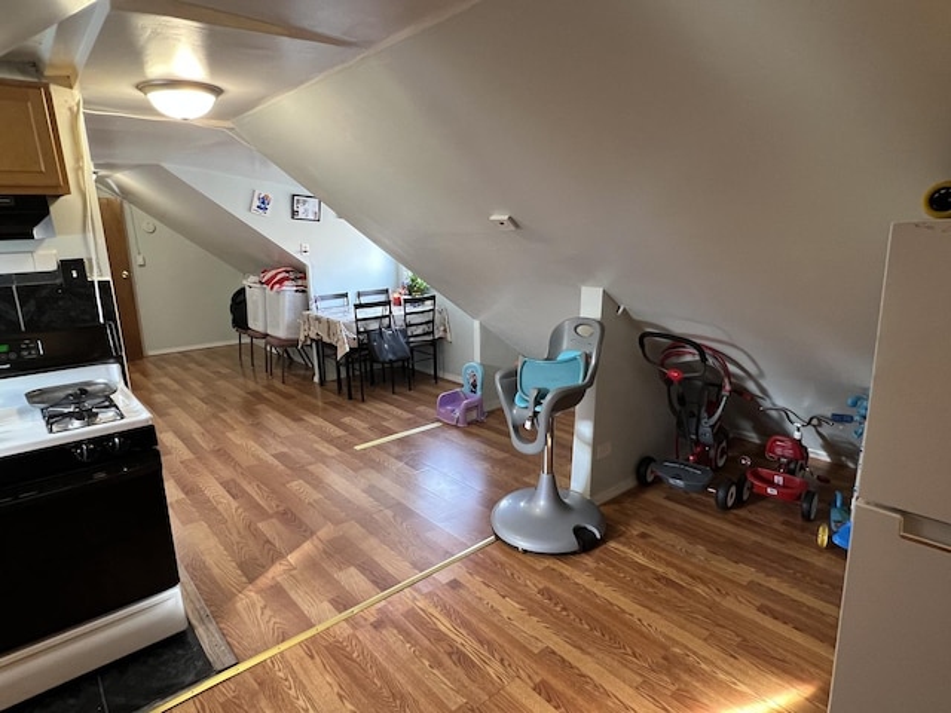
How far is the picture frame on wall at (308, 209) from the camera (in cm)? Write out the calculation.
Endpoints: (290, 207), (321, 207)
Physical span ≈ 30.7 cm
Span in the image = 321 − 290 = 31 px
Focal length ≈ 540 px
Depth = focal length × physical span / span in the image = 540 × 30.7 / 31 = 534.8 cm
